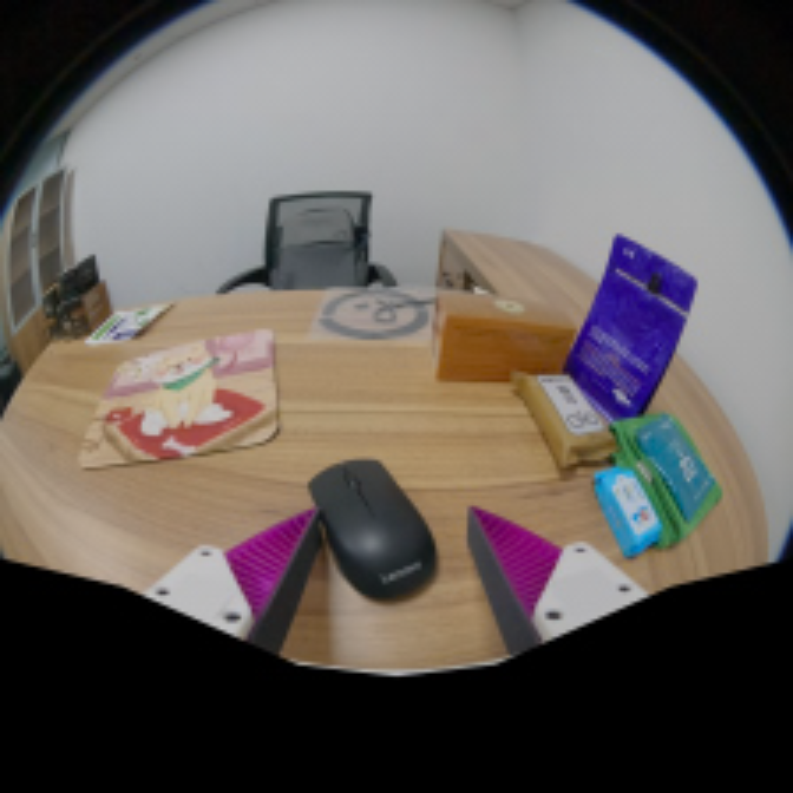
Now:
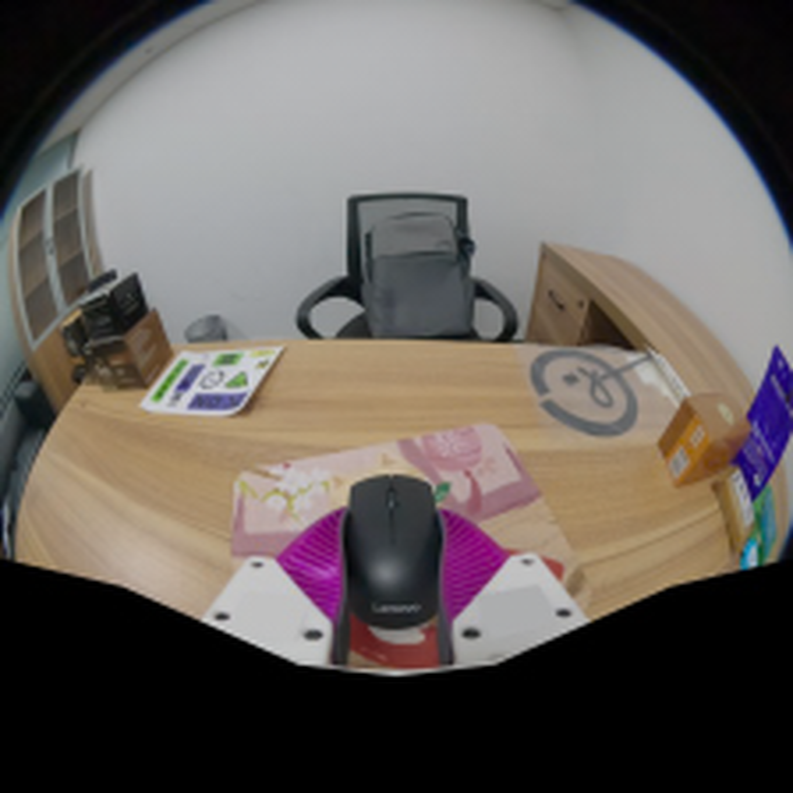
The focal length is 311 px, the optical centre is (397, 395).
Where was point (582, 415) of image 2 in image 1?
[352, 326]
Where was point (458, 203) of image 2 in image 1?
[363, 199]
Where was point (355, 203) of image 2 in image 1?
[276, 203]
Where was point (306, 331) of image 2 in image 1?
hidden
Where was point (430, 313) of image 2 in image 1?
hidden
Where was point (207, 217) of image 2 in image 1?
[164, 217]
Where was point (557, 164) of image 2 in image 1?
[475, 160]
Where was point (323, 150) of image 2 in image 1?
[263, 157]
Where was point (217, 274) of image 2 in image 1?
[169, 269]
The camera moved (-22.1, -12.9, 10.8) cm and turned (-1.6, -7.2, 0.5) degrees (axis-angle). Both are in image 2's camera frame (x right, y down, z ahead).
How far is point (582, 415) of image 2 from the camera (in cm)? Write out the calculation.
In image 1: (352, 326)
Lens distortion: too large to triangulate
Depth ≈ 30.9 cm
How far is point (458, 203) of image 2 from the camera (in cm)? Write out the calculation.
In image 1: (363, 199)
Lens distortion: too large to triangulate
Depth ≈ 90.4 cm
